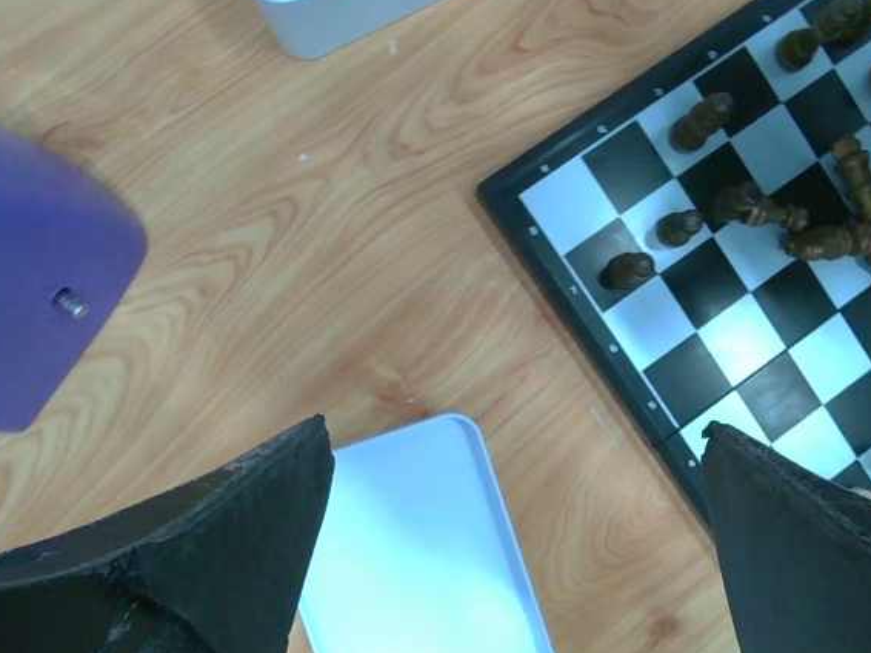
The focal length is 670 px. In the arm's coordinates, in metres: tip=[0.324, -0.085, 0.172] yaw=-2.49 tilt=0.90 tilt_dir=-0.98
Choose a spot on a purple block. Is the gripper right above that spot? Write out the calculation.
Purple block: at (0, 242)
Going straight down, the gripper lands at: (489, 398)
Offset right in the image: about -0.163 m
Offset up in the image: about 0.052 m
Image right, in the arm's axes = (cos(yaw), sin(yaw)) = (cos(-2.49), sin(-2.49)) = (-0.795, -0.606)
Image up, in the arm's axes = (-sin(yaw), cos(yaw)) = (0.606, -0.795)
Move = offset right * image right + offset up * image up = -0.163 * (-0.795, -0.606) + 0.052 * (0.606, -0.795) = (0.161, 0.057) m
New position = tip + move = (0.324, -0.085) + (0.161, 0.057) = (0.485, -0.028) m
Length of the move = sqrt(0.161^2 + 0.057^2) = 0.171 m
Lined up (within 0.02 m)? 0.171 >= 0.02, so no
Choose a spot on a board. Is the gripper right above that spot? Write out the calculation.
Board: at (757, 342)
Going straight down, the gripper lands at: (489, 398)
Offset right in the image: about 0.123 m
Offset up in the image: about 0.028 m
Image right, in the arm's axes = (cos(yaw), sin(yaw)) = (cos(-2.49), sin(-2.49)) = (-0.795, -0.606)
Image up, in the arm's axes = (-sin(yaw), cos(yaw)) = (0.606, -0.795)
Move = offset right * image right + offset up * image up = 0.123 * (-0.795, -0.606) + 0.028 * (0.606, -0.795) = (-0.081, -0.097) m
New position = tip + move = (0.324, -0.085) + (-0.081, -0.097) = (0.243, -0.182) m
Length of the move = sqrt((-0.081)^2 + (-0.097)^2) = 0.126 m
Lined up (within 0.02 m)? 0.126 >= 0.02, so no
